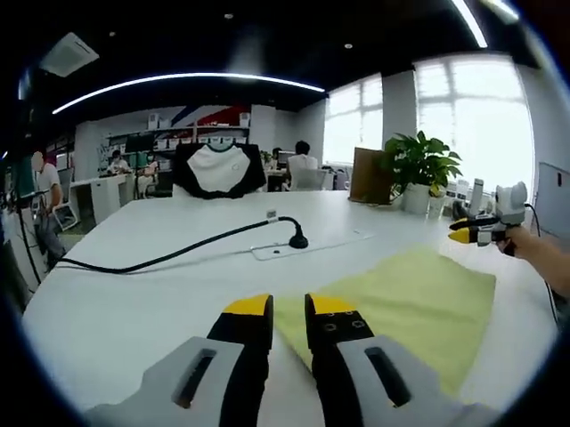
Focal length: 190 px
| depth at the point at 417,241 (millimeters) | 397 |
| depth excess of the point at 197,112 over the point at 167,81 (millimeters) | 1357 |
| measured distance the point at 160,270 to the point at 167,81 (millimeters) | 4672 |
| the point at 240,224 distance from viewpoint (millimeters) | 459 |
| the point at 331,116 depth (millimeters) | 3765 |
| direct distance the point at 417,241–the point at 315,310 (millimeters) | 438 |
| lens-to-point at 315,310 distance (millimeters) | 88 |
